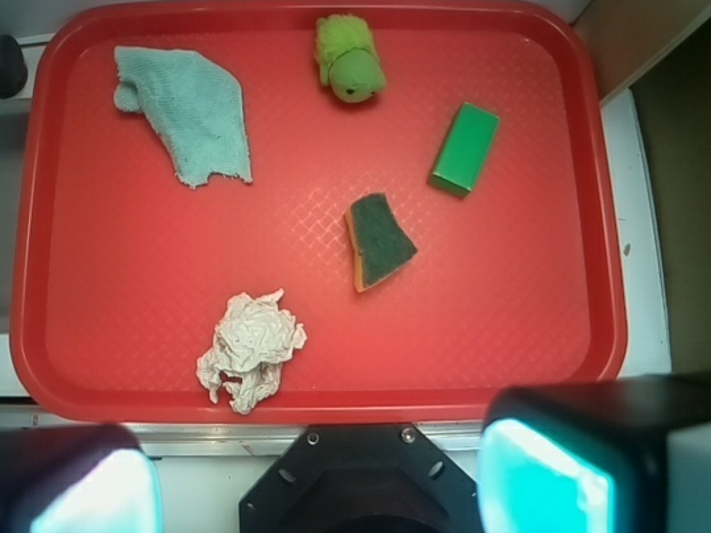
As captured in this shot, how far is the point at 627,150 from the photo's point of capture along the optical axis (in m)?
0.350

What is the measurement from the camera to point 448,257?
1.051ft

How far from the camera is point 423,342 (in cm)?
31.1

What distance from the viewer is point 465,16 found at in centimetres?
33.6

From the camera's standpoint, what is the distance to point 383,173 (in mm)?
323

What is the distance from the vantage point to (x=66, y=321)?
28.9 cm

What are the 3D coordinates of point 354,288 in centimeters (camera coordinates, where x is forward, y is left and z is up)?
(31.1, 0.0, -1.6)

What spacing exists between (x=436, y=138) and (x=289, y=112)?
0.112 metres

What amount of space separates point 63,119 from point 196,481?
0.942 feet

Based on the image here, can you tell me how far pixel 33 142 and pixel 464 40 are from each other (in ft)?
1.102

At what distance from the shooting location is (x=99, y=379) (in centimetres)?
28.7

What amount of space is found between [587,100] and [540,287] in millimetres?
147

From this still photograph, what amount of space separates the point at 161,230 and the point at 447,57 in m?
0.254

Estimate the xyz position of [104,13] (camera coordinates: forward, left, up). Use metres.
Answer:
(0.312, 0.193, 0.197)

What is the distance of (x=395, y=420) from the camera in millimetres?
290

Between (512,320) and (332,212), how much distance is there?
0.152 m

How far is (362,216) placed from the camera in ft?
0.964

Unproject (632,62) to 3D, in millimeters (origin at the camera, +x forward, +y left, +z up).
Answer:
(302, -195, 143)
